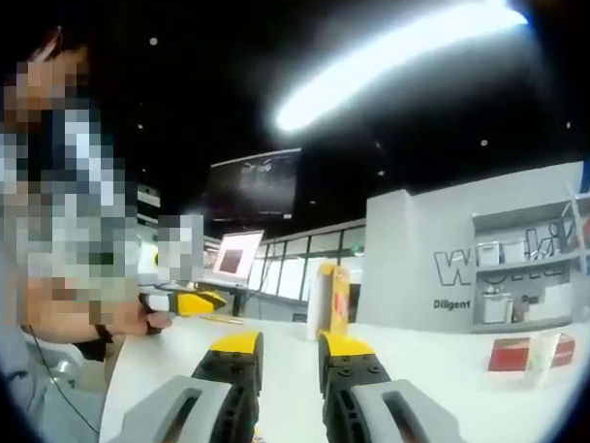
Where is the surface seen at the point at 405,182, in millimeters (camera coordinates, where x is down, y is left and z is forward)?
(-630, -1703, 2769)

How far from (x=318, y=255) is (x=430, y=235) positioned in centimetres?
278.6

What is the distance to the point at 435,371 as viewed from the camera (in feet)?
0.67

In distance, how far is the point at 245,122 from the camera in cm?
229.7

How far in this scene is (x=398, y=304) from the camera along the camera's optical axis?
2.23 m

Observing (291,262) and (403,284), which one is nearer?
(403,284)

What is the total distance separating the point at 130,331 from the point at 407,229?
9.759 feet

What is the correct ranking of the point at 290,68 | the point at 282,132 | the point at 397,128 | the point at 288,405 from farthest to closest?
the point at 282,132 → the point at 397,128 → the point at 290,68 → the point at 288,405

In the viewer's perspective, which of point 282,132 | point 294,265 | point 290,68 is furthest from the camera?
point 294,265

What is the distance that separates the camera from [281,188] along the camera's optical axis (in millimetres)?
870

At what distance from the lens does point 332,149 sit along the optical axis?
8.507ft

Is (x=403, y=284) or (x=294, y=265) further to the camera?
(x=294, y=265)

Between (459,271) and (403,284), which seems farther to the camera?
(403,284)

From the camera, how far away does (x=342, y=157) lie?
268.5cm

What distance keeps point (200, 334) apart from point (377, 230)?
2959mm

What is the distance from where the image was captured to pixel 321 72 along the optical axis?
1.55 metres

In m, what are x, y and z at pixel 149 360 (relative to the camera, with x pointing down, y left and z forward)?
(0.173, 0.189, 0.162)

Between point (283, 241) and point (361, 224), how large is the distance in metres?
2.35

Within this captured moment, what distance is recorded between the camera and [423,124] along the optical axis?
5.848ft

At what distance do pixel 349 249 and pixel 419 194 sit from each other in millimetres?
1947

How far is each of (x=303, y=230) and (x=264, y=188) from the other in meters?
4.30

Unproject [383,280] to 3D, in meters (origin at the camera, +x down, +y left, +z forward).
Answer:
(0.803, -1.233, 2.543)

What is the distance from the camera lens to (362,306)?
8.571 ft
